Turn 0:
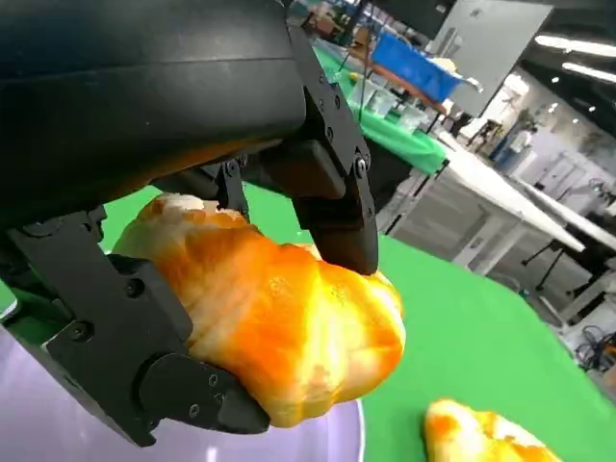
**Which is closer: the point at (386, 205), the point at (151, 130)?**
the point at (151, 130)

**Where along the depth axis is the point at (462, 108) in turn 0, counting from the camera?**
around 1.168 metres

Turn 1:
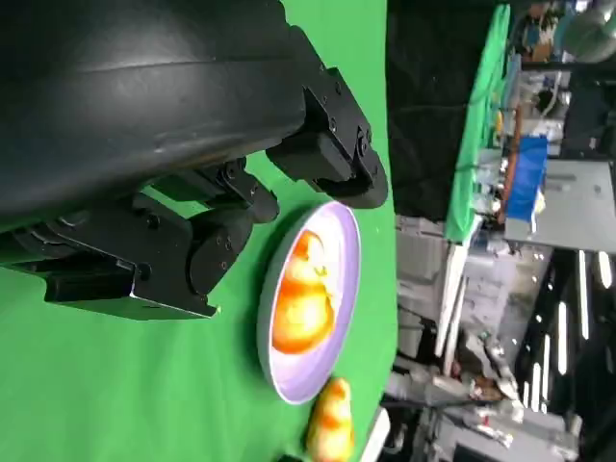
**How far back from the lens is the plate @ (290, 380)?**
around 0.367 metres

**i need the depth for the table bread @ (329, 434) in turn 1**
around 0.439 metres

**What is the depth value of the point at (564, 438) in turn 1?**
around 2.162 metres

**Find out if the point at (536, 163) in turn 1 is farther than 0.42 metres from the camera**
yes

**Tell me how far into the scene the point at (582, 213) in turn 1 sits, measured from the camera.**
around 1.397 metres

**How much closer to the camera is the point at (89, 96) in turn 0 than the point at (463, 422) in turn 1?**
2.369 metres

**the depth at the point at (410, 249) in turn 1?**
around 1.468 metres

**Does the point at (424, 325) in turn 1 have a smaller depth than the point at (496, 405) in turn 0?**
no

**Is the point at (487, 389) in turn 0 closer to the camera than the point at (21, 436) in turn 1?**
no

